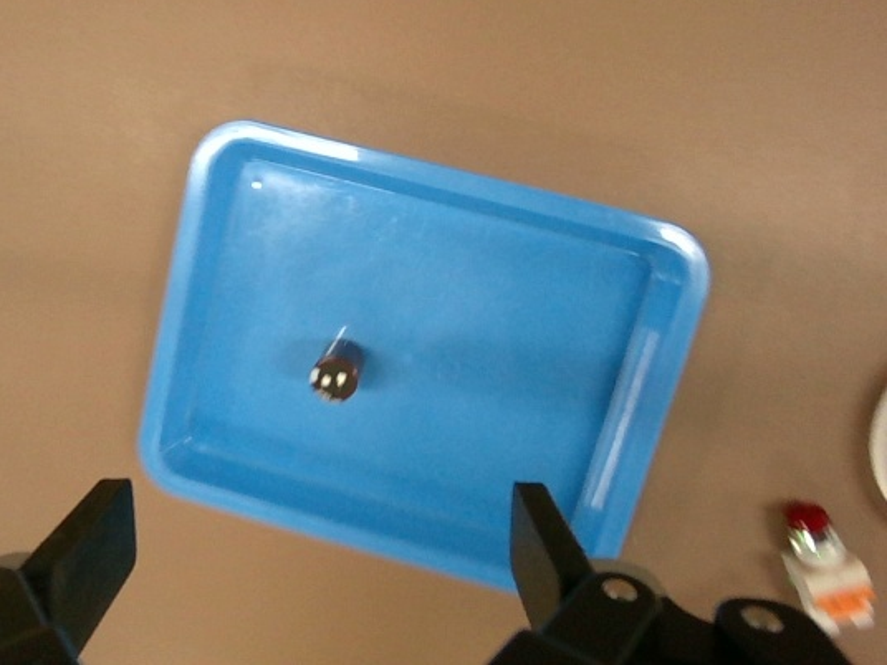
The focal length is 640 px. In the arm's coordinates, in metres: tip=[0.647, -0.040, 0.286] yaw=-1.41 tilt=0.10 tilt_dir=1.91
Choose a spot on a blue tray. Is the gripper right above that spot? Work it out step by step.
Blue tray: pixel (490, 369)
Spot straight below the gripper: (386, 322)
Offset right in the picture ≈ 0.071 m
Offset up in the picture ≈ -0.034 m
Picture right, in the arm's axes = (cos(yaw), sin(yaw)) = (cos(-1.41), sin(-1.41)) = (0.160, -0.987)
Picture up, in the arm's axes = (-sin(yaw), cos(yaw)) = (0.987, 0.160)
Move = offset right × picture right + offset up × picture up = 0.071 × (0.160, -0.987) + (-0.034) × (0.987, 0.160) = (-0.022, -0.076) m
New position = tip + move = (0.647, -0.040) + (-0.022, -0.076) = (0.625, -0.116) m
Length of the move = √((-0.022)² + (-0.076)²) = 0.079 m
Lined up (within 0.02 m)? 0.079 ≥ 0.02, so no
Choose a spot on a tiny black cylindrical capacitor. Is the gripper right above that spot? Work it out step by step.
Tiny black cylindrical capacitor: pixel (336, 373)
Spot straight below the gripper: (386, 322)
Offset right in the picture ≈ -0.029 m
Offset up in the picture ≈ -0.024 m
Picture right, in the arm's axes = (cos(yaw), sin(yaw)) = (cos(-1.41), sin(-1.41)) = (0.160, -0.987)
Picture up, in the arm's axes = (-sin(yaw), cos(yaw)) = (0.987, 0.160)
Move = offset right × picture right + offset up × picture up = -0.029 × (0.160, -0.987) + (-0.024) × (0.987, 0.160) = (-0.028, 0.025) m
New position = tip + move = (0.647, -0.040) + (-0.028, 0.025) = (0.619, -0.015) m
Length of the move = √((-0.028)² + 0.025²) = 0.038 m
Lined up (within 0.02 m)? 0.038 ≥ 0.02, so no
